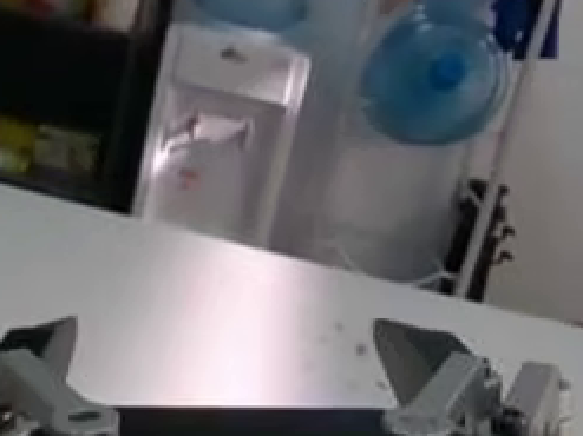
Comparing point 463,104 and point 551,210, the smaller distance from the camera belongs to point 463,104.
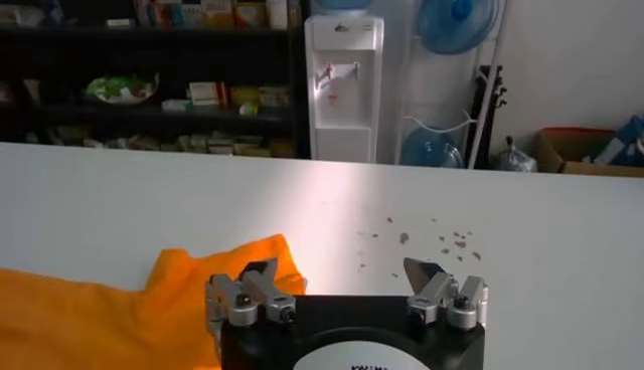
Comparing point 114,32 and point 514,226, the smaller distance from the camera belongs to point 514,226.
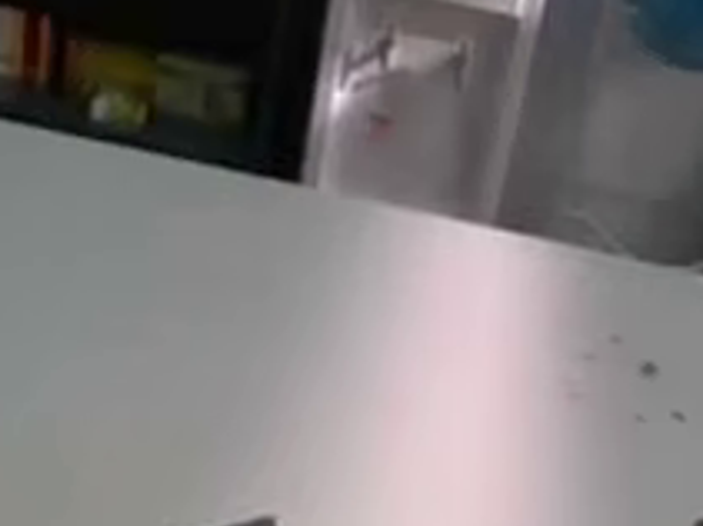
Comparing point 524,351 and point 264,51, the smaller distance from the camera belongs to point 524,351.
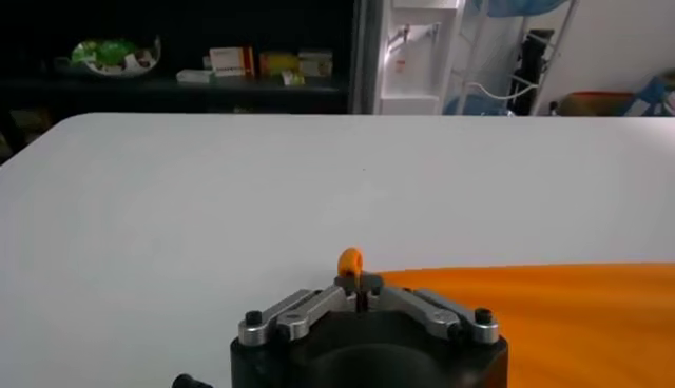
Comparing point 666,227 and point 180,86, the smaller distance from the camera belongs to point 666,227.
